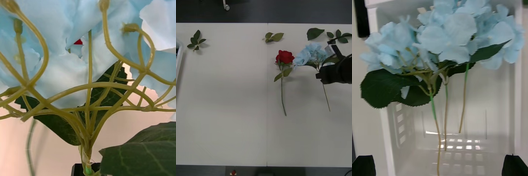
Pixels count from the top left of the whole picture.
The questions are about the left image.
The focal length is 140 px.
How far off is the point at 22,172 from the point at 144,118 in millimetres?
248

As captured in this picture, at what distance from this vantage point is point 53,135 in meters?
0.244

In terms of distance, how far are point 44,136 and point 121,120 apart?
14.1 centimetres

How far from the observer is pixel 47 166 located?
24.4 cm

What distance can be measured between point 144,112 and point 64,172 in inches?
6.30

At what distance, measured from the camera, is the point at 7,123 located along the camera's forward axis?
0.961 ft

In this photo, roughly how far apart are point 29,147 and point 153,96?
234mm

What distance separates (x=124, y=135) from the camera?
0.198 metres

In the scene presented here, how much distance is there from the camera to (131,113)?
198 mm

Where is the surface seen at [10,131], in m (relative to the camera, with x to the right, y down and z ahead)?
(-0.160, 0.089, 0.288)

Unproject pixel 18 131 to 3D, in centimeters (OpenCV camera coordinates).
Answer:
(-13.7, 8.5, 27.8)

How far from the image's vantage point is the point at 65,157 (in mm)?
231

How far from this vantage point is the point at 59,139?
237 millimetres

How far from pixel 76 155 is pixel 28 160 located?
0.105 metres

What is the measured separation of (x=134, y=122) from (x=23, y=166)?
22.6cm

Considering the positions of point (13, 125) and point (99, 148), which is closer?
point (99, 148)

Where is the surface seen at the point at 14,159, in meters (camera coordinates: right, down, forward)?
(-0.147, 0.144, 0.277)

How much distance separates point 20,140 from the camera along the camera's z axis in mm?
274

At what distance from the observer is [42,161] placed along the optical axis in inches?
9.79

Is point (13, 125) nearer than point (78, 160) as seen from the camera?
No
